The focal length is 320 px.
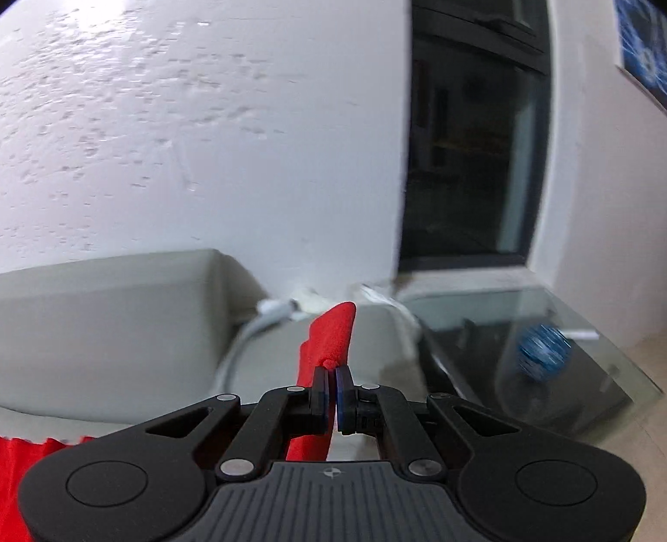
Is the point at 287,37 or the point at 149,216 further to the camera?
the point at 149,216

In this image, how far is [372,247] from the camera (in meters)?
0.644

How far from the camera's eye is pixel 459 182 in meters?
0.751

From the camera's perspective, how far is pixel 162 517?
0.036m

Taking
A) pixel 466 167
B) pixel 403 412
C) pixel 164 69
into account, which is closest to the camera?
pixel 403 412

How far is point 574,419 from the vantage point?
386mm

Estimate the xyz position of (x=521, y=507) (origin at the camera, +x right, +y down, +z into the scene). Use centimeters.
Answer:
(3.3, 4.0, 3.7)

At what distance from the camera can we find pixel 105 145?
46.9 centimetres

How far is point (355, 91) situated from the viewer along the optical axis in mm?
520

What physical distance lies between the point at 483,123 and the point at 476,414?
2.710 ft

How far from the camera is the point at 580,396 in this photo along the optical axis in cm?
42.6

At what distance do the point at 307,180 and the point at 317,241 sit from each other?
12.0 centimetres

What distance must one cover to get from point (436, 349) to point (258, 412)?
1.726 feet

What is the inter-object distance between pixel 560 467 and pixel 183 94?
25.17 inches

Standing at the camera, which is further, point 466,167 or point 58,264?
point 466,167

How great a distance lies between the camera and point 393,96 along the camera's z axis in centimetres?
53.2

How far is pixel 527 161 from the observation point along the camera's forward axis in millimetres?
755

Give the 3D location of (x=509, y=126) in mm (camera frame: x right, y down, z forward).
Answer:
(469, -398, 710)

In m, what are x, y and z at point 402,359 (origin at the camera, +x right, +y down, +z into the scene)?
(0.098, 0.124, 0.435)

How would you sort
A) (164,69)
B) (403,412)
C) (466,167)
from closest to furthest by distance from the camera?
(403,412) → (164,69) → (466,167)

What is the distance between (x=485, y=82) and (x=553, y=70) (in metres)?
0.243

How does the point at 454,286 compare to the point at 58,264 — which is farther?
the point at 454,286

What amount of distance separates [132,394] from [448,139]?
33.97 inches
